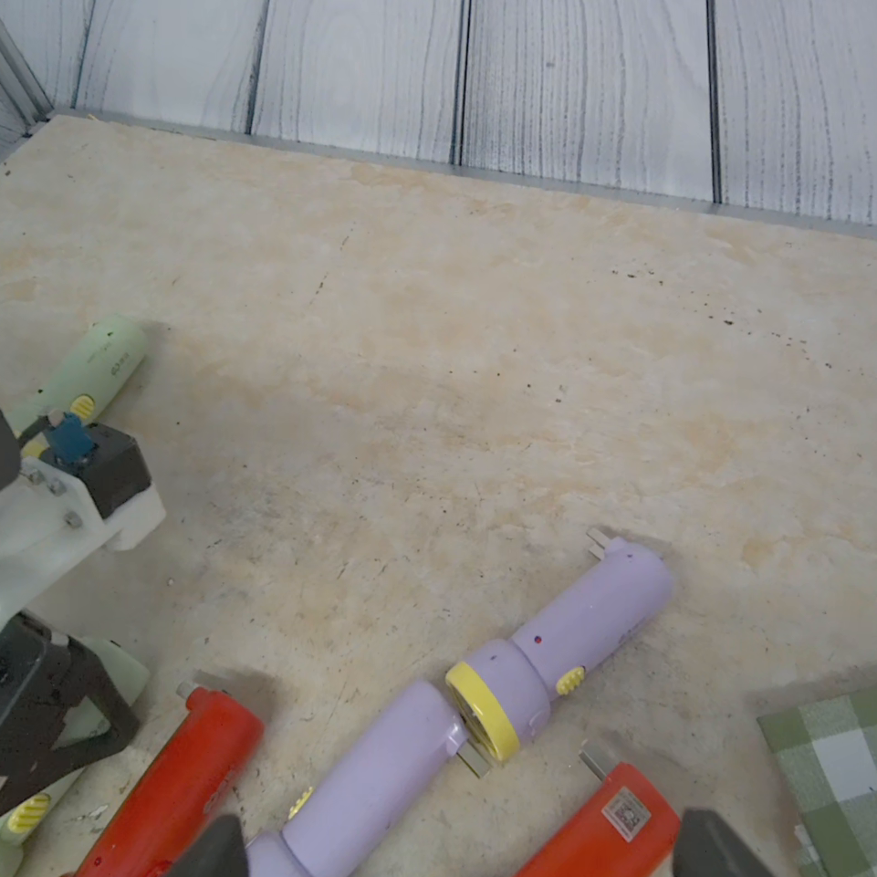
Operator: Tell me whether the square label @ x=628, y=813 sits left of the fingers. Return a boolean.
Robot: False
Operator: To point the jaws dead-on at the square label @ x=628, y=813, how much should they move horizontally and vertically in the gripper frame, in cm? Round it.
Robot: The gripper should go 6 cm to the right and 14 cm down.
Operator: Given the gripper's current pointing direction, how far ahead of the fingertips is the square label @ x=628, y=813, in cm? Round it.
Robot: 11 cm more.
